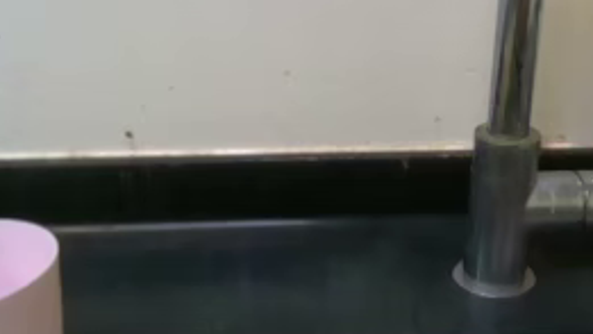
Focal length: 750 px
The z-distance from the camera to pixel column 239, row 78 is 19 inches.
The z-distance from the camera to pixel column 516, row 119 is 15 inches.
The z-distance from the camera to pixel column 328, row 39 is 19 inches.
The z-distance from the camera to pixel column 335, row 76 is 19 inches.
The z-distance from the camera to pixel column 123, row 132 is 20 inches.
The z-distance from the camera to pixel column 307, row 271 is 18 inches.
